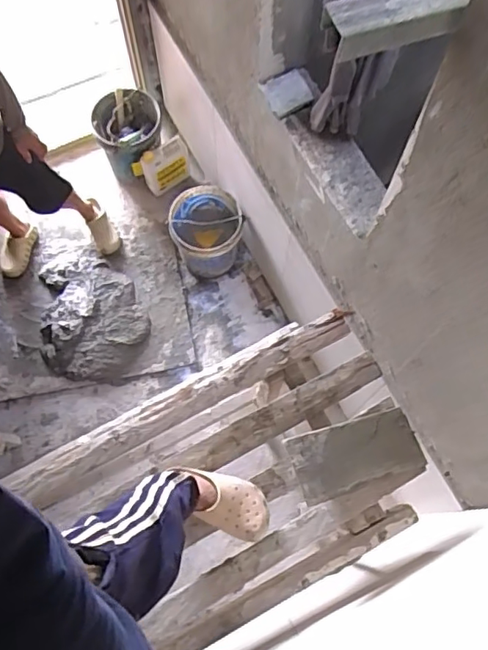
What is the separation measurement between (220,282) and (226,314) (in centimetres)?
16.0

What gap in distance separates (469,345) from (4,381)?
1.814 meters

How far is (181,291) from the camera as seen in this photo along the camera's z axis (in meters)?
2.448

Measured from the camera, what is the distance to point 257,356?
53.23 inches

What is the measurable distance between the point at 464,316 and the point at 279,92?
38.80 inches

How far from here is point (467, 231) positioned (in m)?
1.108

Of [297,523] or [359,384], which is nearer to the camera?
[297,523]

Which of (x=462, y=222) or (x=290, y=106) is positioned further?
(x=290, y=106)

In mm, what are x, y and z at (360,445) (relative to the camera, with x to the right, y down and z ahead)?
(255, 267, 1213)

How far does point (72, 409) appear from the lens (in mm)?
2209

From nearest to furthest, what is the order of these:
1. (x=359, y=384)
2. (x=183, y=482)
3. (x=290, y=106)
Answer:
(x=183, y=482) → (x=359, y=384) → (x=290, y=106)

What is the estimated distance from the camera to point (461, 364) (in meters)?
1.307

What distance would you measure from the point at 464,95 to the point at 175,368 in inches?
63.48

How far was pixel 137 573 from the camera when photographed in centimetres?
71.1

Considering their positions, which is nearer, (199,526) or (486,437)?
(199,526)

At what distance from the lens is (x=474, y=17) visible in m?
0.891

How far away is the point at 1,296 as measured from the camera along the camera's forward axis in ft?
7.643

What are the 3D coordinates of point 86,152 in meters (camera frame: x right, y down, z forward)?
(-0.721, -0.779, 2.546)

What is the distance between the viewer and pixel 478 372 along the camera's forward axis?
126.0 centimetres

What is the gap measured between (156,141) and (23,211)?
25.79 inches

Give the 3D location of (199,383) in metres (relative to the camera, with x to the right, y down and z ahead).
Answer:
(-0.108, 0.141, 1.316)

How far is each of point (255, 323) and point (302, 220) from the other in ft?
2.165

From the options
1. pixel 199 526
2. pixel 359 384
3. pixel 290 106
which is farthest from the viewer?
pixel 290 106
